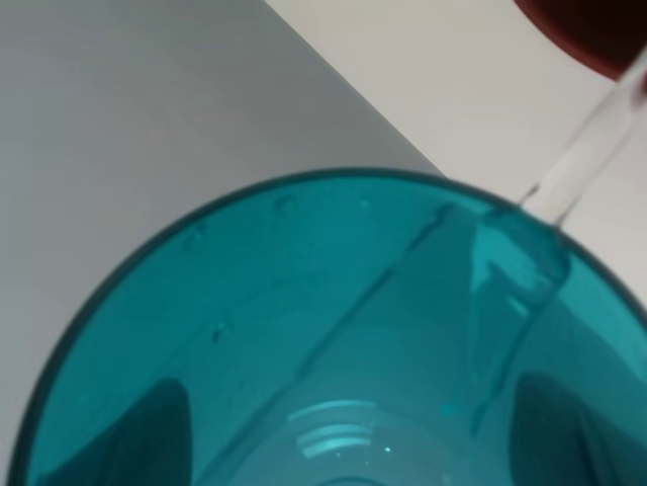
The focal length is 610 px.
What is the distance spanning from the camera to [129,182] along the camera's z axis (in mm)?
428

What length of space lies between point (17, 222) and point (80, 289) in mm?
59

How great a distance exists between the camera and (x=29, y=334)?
1.293ft

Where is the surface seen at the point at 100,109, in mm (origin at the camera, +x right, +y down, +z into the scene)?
(-155, -90, 432)

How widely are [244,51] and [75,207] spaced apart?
0.17m

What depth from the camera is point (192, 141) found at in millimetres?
446

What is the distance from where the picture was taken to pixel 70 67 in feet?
1.42

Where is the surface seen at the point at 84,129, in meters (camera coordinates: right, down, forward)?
(-0.163, -0.076, 0.426)

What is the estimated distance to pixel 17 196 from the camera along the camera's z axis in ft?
1.34

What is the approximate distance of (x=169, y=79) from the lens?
0.45m

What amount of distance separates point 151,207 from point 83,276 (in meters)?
0.06

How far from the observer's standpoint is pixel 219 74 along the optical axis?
1.506 feet

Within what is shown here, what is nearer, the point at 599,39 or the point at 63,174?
the point at 599,39

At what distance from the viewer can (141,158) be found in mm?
434

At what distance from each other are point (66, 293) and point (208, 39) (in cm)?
20.9

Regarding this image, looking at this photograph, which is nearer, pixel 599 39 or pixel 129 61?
pixel 599 39

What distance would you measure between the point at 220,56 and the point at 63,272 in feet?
0.63

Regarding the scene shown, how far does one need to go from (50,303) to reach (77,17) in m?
0.20

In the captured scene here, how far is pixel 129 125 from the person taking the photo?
0.44 meters

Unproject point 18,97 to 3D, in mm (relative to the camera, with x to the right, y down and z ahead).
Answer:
(-204, -95, 418)

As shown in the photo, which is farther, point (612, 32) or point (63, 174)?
point (63, 174)
